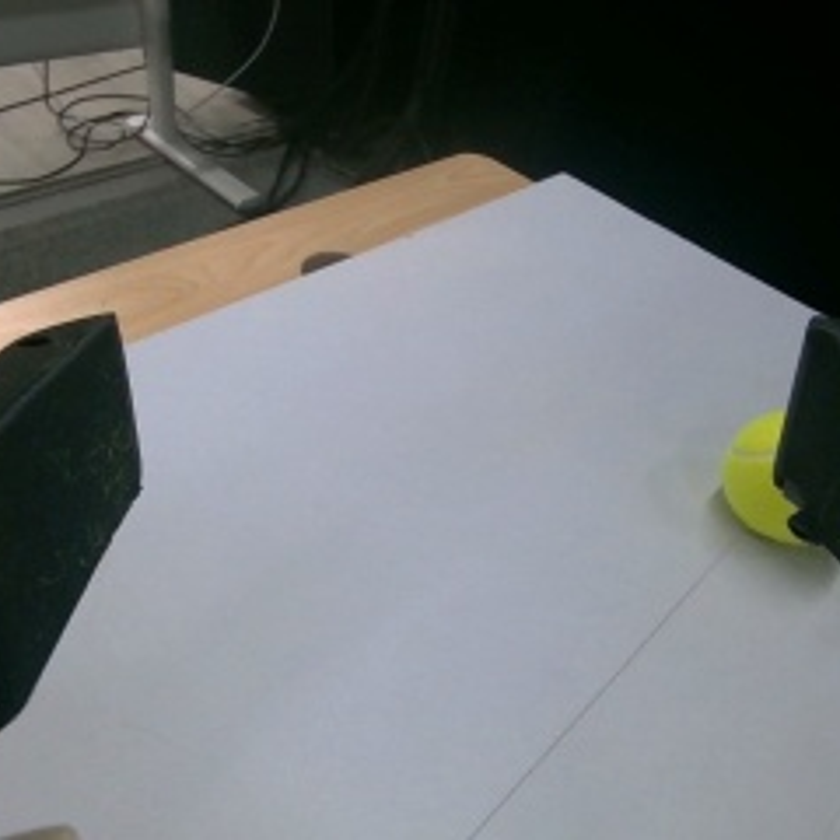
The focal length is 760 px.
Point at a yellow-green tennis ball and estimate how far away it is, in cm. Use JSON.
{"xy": [761, 505], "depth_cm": 36.3}
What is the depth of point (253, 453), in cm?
37.8
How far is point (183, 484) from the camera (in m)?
0.357
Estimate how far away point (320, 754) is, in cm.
27.6
